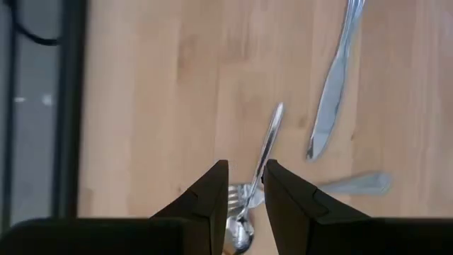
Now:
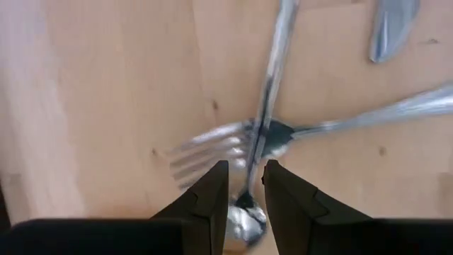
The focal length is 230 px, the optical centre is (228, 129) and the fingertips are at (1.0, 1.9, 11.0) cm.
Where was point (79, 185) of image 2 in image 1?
[128, 201]
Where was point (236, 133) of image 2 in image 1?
[233, 191]
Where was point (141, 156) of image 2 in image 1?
[170, 188]
